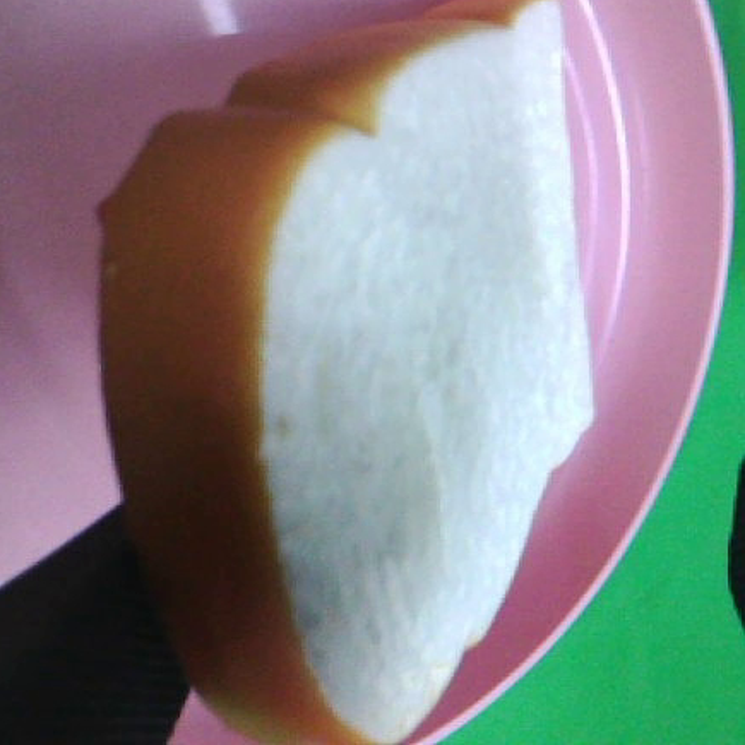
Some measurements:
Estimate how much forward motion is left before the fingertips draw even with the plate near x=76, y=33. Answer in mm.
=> 41 mm forward.
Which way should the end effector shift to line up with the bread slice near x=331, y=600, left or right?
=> Should be left.
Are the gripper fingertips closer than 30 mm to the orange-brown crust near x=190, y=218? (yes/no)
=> no
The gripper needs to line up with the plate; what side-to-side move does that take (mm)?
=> About 63 mm left, I think.
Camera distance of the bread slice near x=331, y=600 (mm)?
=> The camera is 93 mm from the bread slice near x=331, y=600.
